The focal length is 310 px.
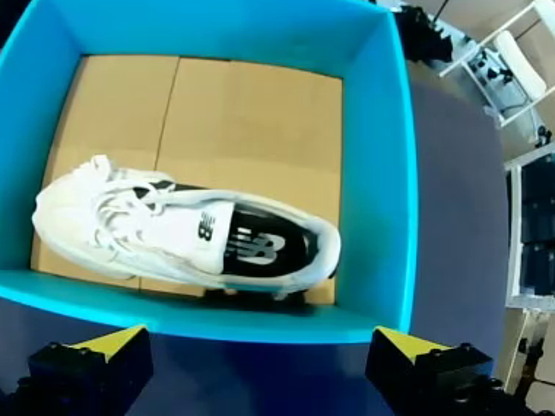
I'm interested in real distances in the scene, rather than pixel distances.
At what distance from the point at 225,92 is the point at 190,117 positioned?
0.171 feet

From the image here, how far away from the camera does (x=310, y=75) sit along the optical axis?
0.369 m

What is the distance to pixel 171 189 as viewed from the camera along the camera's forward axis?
0.775ft

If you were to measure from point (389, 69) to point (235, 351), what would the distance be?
320 millimetres

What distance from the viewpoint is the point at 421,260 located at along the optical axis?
360mm

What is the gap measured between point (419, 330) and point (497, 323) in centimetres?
17.2

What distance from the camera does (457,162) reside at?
39.9 centimetres

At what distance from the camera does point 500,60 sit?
5.029ft

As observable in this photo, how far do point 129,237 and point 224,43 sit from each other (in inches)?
9.64

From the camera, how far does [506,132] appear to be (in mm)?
1519

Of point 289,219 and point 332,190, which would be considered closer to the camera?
point 289,219

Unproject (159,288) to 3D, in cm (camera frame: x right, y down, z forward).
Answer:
(-12.2, 8.3, 29.5)

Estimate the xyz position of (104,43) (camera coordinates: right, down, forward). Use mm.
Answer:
(-212, -210, 300)

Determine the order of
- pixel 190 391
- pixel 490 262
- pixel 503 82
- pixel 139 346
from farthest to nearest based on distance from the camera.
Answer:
pixel 503 82 > pixel 490 262 > pixel 190 391 > pixel 139 346

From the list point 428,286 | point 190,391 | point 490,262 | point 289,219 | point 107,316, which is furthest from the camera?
point 490,262

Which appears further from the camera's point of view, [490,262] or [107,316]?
[490,262]

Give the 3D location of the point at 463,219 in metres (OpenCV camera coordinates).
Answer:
(0.268, 0.014, 0.385)

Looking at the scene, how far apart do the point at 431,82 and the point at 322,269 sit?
1.642m

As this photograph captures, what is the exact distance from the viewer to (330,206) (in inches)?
13.57

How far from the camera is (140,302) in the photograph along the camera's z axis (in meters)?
0.214

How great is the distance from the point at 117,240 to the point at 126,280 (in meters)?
0.097

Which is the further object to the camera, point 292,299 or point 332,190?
point 332,190

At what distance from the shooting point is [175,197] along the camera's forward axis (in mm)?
220
